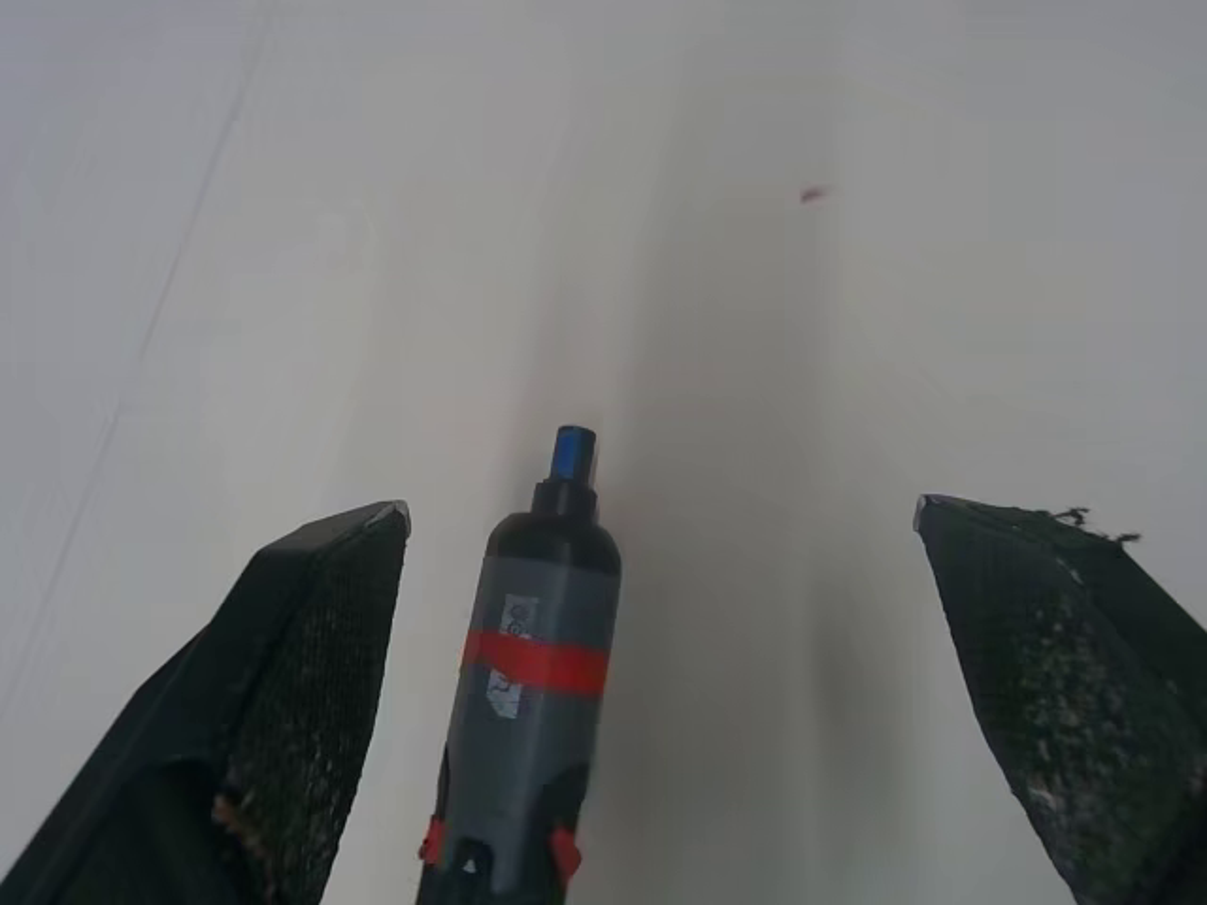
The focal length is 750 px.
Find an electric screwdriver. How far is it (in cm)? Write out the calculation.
Location: (538, 707)
Edges: (463, 660), (605, 681)
Span in the image = sqrt((605 - 463)^2 + (681 - 660)^2) = 144 px
Real span ≈ 3.3 cm
Depth = focal length * real span / span in the image = 750 * 3.3 / 144 = 17.2 cm
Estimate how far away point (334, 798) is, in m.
0.074
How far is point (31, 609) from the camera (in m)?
0.248
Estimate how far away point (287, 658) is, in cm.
6.5
